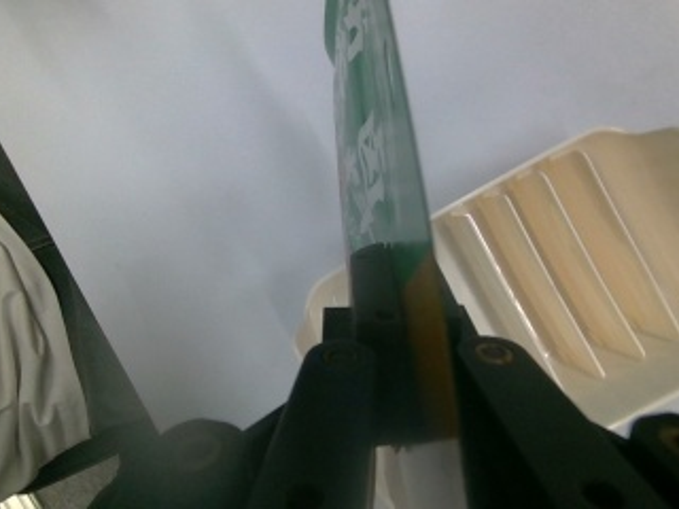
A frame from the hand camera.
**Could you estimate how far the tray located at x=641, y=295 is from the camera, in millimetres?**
295 millimetres

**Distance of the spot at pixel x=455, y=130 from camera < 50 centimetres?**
Yes

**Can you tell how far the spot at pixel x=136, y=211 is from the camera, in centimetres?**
35.7 centimetres

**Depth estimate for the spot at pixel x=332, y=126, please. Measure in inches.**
13.1 inches

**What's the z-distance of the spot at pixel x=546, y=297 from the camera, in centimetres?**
31.5 centimetres

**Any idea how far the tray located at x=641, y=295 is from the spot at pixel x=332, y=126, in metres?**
0.238 metres

